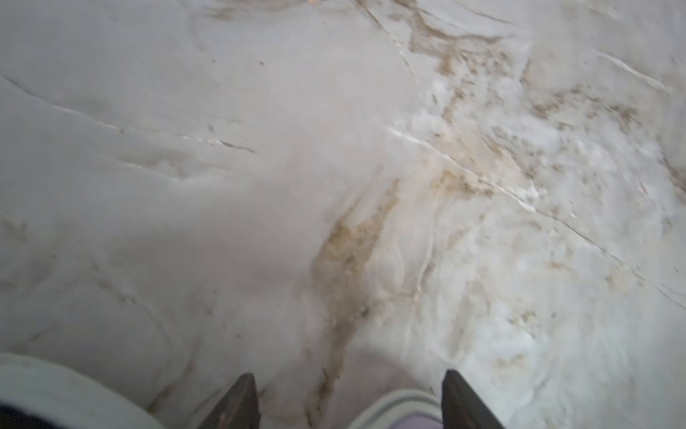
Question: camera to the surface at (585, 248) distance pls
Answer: Around 16.1 cm.

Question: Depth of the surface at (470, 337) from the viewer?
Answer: Roughly 13.5 cm.

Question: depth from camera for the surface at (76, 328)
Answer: Its depth is about 10.0 cm.

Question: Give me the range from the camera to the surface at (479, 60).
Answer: The depth is 16.3 cm.

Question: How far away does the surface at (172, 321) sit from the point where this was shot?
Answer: 10.7 cm from the camera.

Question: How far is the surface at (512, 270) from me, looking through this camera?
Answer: 14.6 cm, roughly.

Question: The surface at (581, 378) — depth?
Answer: Roughly 14.6 cm.

